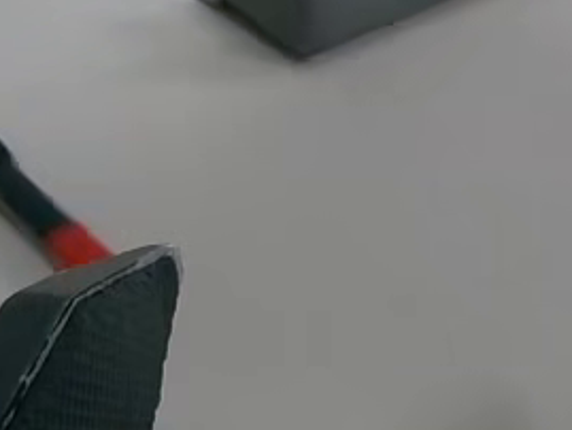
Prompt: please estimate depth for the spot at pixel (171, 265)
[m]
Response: 0.103m.

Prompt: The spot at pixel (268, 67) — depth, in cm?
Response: 27.0cm.

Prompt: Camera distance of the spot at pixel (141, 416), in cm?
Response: 9.0cm.

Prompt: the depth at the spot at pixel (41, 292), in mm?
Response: 80mm.

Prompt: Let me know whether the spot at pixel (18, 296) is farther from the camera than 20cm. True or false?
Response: False.

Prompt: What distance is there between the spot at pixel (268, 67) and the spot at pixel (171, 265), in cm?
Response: 17.6cm.

